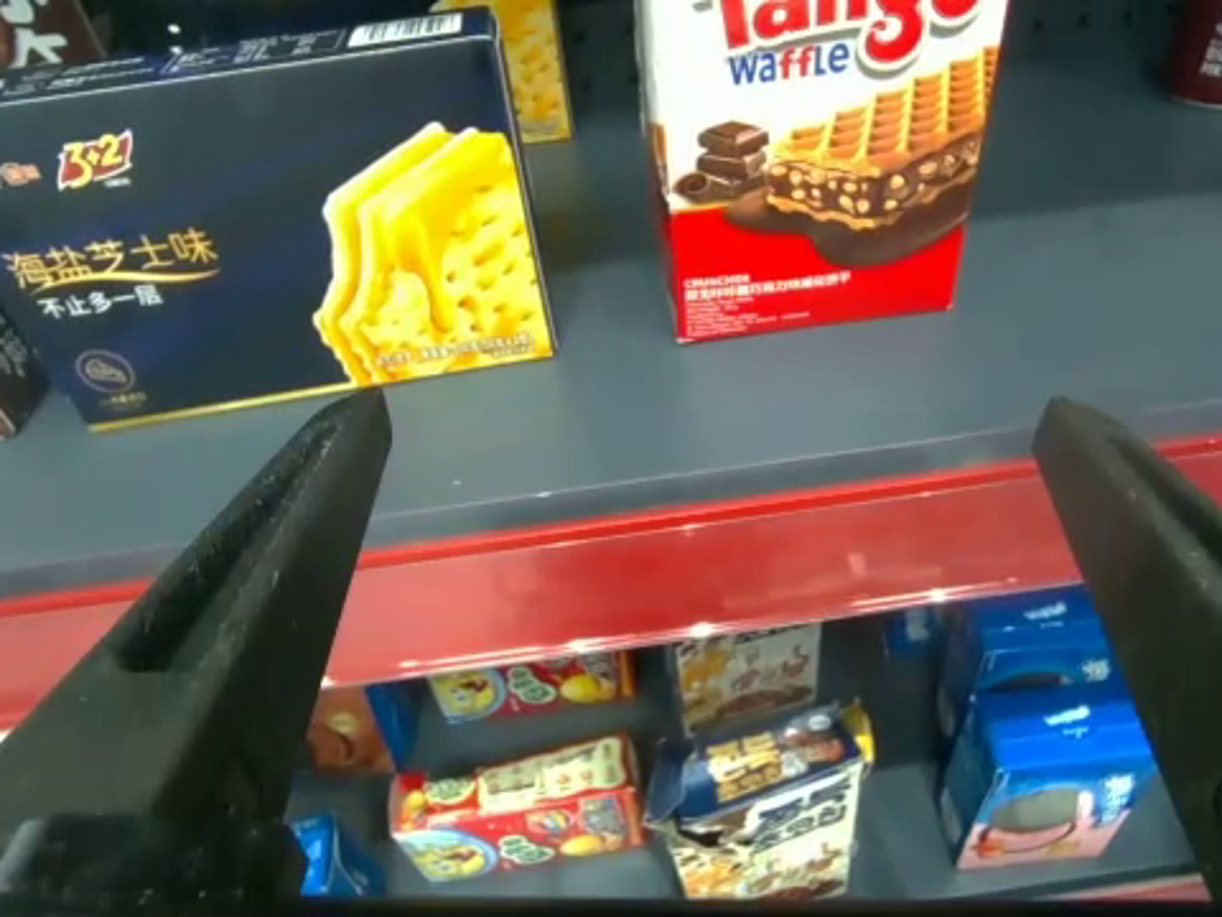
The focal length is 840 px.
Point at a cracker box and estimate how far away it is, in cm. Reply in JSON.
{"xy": [818, 100], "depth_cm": 23.4}
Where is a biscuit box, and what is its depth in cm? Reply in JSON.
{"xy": [258, 245], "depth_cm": 24.5}
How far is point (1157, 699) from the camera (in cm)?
9.4
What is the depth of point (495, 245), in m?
0.254
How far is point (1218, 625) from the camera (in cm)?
8.4
